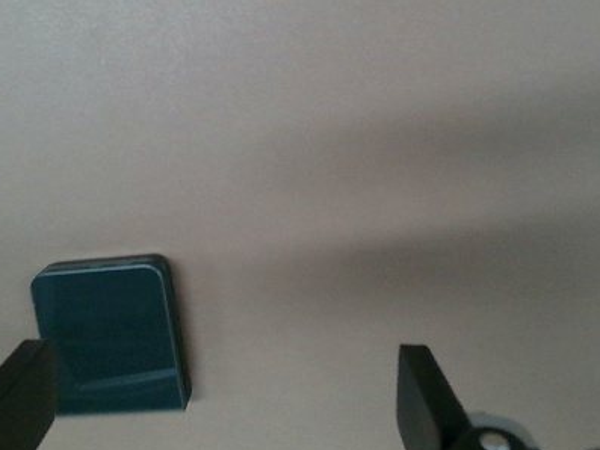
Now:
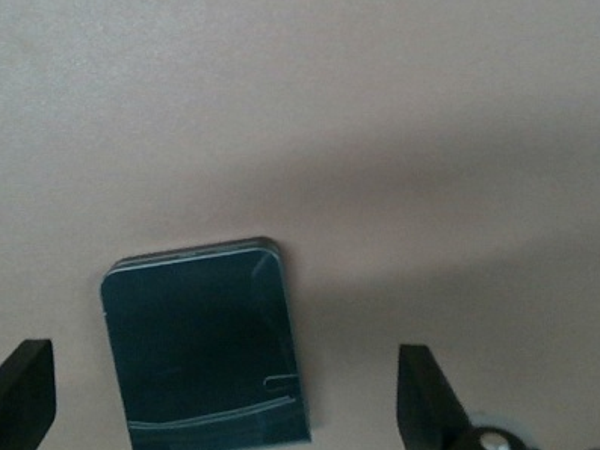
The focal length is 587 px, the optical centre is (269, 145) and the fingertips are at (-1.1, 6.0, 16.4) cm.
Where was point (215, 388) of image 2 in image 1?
[113, 365]
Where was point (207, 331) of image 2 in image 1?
[109, 323]
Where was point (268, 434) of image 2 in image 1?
[150, 400]
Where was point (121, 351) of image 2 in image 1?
[49, 334]
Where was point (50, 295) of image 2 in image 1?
[1, 286]
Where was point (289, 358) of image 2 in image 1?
[167, 348]
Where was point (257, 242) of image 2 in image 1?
[150, 259]
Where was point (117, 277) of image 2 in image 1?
[44, 279]
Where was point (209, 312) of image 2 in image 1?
[110, 309]
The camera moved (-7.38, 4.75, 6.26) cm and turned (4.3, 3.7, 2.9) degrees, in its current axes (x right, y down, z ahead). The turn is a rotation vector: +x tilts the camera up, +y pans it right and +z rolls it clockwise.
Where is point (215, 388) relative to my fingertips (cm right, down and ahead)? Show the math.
In image 1: (113, 365)
Lens distortion: small
With the camera's turn undone = (113, 365) rotated by (-4.3, -3.7, -2.9) degrees = (79, 431)
Disparity in x = 79 − 215 = -136 px
Pixels from centre = 79 − 269 = -190 px
Depth = (focal length × move right − pixels from centre × move ahead) ÷ disparity = (587 × (-7.38) − (-190) × 6.26) ÷ (-136) = (-4332.06 − (-1189.4)) ÷ (-136) = -3142.66 ÷ (-136) = 23.1 cm
Right of the camera = (x − centre x) × depth ÷ focal length = (215 − 269) × 23.1 ÷ 587 = -2.1 cm
Down from the camera = (y − centre y) × depth ÷ focal length = (388 − 145) × 23.1 ÷ 587 = 9.6 cm
Offset = (right, down, depth) − fingertips = (-2.1, 9.6, 23.1) − (-1.1, 6.0, 16.4) = (-1.0, 3.6, 6.7) cm
Between the fingers? no
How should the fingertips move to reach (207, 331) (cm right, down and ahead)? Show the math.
In image 1: (109, 323)
Lens distortion: small
With the camera's turn undone = (109, 323) rotated by (-4.3, -3.7, -2.9) degrees = (73, 386)
Disparity in x = 73 − 207 = -134 px
Pixels from centre = 73 − 269 = -196 px
Depth = (focal length × move right − pixels from centre × move ahead) ÷ disparity = (587 × (-7.38) − (-196) × 6.26) ÷ (-134) = (-4332.06 − (-1226.96)) ÷ (-134) = -3105.1 ÷ (-134) = 23.2 cm
Right of the camera = (x − centre x) × depth ÷ focal length = (207 − 269) × 23.2 ÷ 587 = -2.5 cm
Down from the camera = (y − centre y) × depth ÷ focal length = (331 − 145) × 23.2 ÷ 587 = 7.4 cm
Offset = (right, down, depth) − fingertips = (-2.5, 7.4, 23.2) − (-1.1, 6.0, 16.4) = (-1.4, 1.4, 6.8) cm
Between the fingers? no
